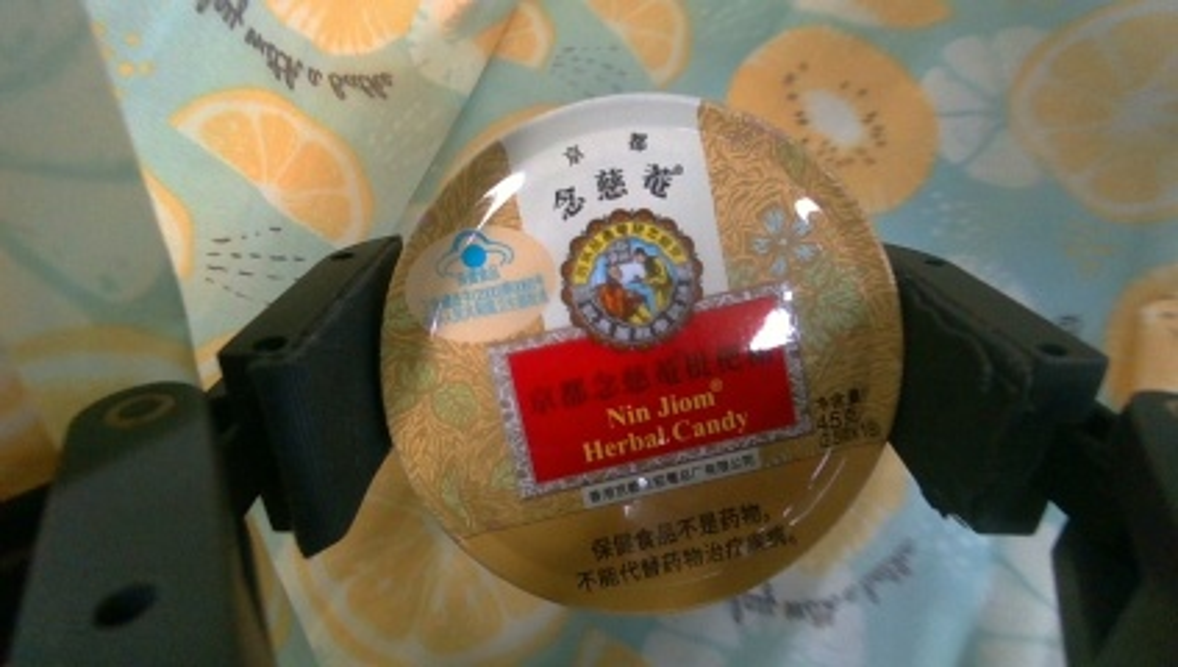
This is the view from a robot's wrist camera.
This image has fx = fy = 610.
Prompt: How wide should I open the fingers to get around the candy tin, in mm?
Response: 70 mm

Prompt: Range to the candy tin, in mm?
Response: 80 mm

